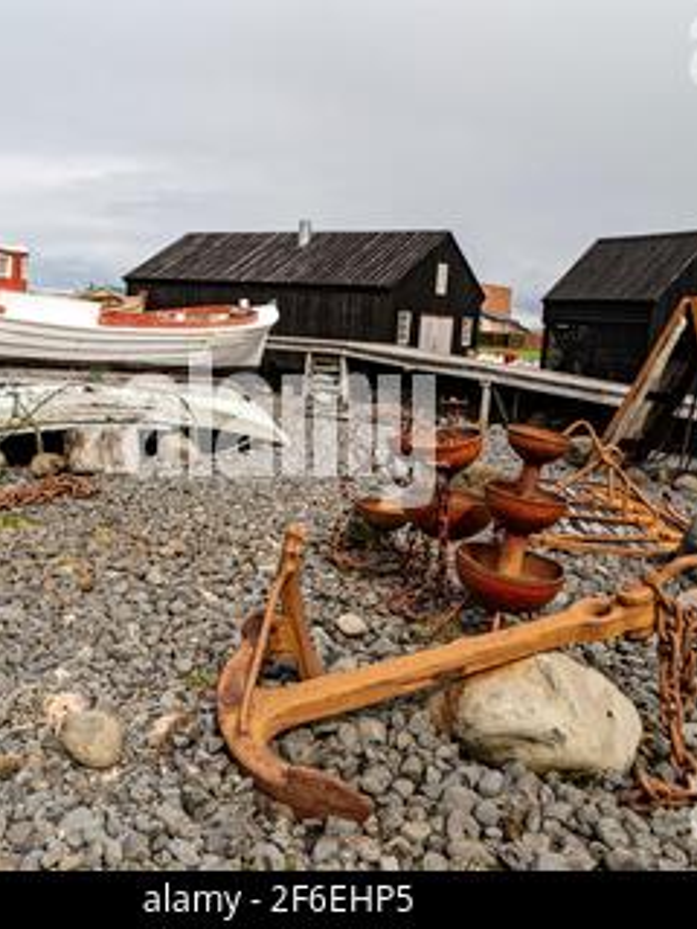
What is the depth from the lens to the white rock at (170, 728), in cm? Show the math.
Edges: (149, 746), (184, 710)
Physical size across the line of sight ~ 29.2 cm
Size in the image = sqrt((184 - 149)**2 + (746 - 710)**2) = 50 px
Focal length ~ 780 px
Distance from the camera = focal length * physical size / size in the image = 780 * 29.2 / 50 = 455.5 cm
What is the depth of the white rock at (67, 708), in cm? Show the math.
Edges: (46, 724), (81, 695)
Physical size across the line of sight ~ 26.9 cm
Size in the image = sqrt((81 - 46)**2 + (724 - 695)**2) = 45 px
Distance from the camera = focal length * physical size / size in the image = 780 * 26.9 / 45 = 466.3 cm
